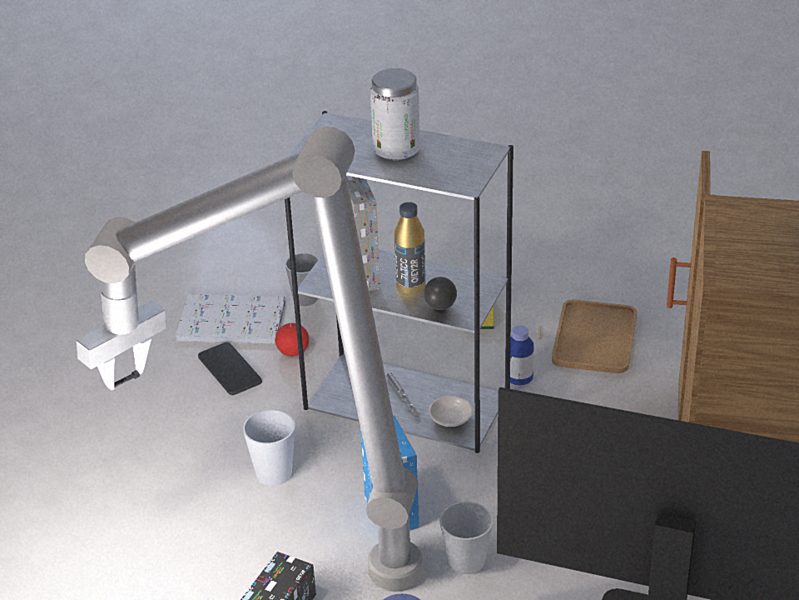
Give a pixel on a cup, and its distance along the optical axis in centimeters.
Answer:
(466, 535), 258.8 centimeters

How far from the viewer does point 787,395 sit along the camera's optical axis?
2394 mm

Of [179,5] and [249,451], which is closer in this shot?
[249,451]

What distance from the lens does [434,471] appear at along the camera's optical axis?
2752 millimetres

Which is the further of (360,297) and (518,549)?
(518,549)

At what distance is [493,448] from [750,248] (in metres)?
0.649

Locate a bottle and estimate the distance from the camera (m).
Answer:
(409, 251), 2.657 m

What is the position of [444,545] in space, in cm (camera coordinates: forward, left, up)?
(254.7, -7.4, -39.8)

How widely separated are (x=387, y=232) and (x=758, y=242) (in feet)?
3.642

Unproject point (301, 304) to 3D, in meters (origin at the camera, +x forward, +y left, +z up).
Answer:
(3.143, 0.196, -0.009)

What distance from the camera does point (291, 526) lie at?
265.6 cm

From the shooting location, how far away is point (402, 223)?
8.662ft

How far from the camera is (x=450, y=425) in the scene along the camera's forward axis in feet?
9.229

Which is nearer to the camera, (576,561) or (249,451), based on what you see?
(576,561)

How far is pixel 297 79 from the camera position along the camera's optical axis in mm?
3881

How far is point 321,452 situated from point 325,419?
8.7 cm

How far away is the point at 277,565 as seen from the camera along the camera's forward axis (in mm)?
2488

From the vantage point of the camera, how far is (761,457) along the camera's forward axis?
2.144 meters

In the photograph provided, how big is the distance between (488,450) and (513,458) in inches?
19.65
